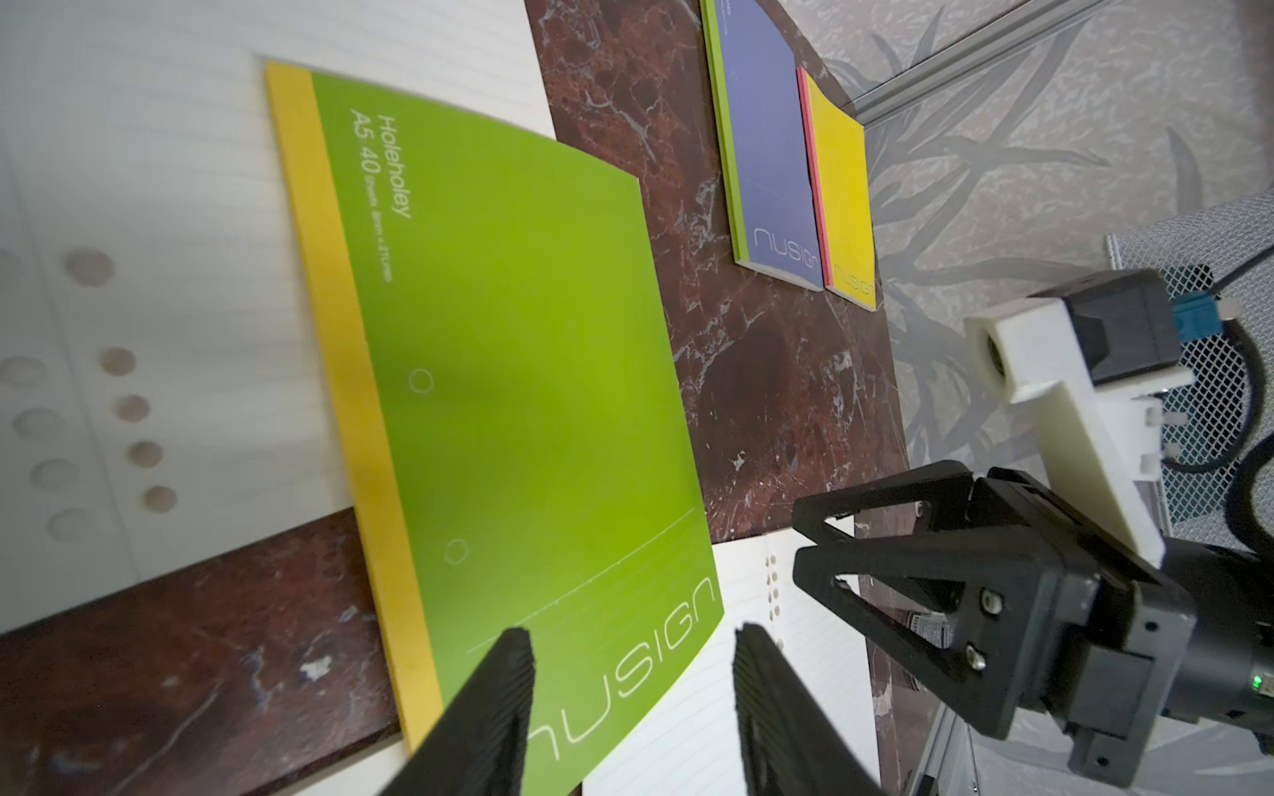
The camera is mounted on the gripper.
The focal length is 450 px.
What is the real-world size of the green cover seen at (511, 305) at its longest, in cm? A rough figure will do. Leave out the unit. 21
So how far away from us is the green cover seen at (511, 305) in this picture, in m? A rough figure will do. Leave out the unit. 0.16
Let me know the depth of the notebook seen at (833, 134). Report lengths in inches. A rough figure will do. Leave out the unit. 19
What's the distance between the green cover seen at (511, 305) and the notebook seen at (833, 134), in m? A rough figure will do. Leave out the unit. 0.47
